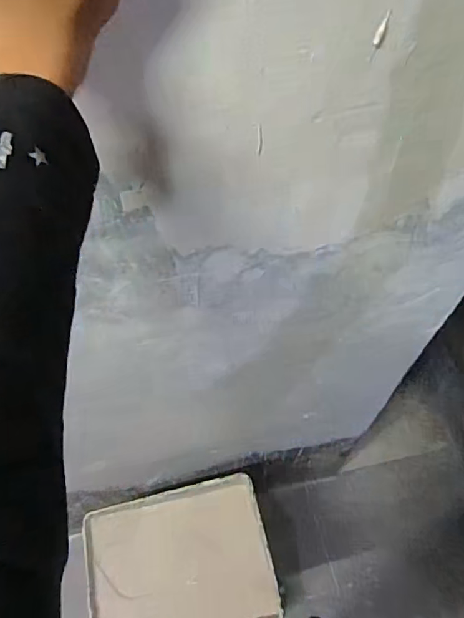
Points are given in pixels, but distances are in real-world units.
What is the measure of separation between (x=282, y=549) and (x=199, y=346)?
3.161ft

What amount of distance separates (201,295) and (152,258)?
0.287ft

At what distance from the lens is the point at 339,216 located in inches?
18.65

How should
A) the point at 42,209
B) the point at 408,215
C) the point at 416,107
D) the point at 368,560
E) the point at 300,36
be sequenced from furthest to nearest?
the point at 368,560
the point at 408,215
the point at 416,107
the point at 300,36
the point at 42,209

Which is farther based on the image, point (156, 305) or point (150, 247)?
point (156, 305)

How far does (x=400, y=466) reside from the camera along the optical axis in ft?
4.554

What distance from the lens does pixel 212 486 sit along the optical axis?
38.28 inches

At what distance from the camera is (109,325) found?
1.765 feet

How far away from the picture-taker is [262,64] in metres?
0.331

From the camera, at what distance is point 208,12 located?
0.296 metres

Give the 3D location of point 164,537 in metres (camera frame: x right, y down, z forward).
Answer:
(-0.134, 0.457, 0.933)

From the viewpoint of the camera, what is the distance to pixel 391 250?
53.4 cm

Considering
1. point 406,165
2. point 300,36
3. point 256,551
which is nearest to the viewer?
point 300,36

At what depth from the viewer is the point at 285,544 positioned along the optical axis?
1329 mm

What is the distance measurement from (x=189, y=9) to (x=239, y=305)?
0.322m

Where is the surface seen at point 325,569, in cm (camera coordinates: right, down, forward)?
(25.9, 72.5, 130.6)

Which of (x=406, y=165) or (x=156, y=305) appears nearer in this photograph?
(x=406, y=165)

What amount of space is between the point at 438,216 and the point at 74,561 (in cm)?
87.5

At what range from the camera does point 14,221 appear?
23.6 centimetres

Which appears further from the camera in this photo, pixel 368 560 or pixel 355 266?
pixel 368 560

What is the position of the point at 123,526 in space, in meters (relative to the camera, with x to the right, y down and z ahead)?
(-0.219, 0.438, 0.940)

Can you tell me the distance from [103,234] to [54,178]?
17.9cm

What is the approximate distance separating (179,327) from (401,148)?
0.308 meters
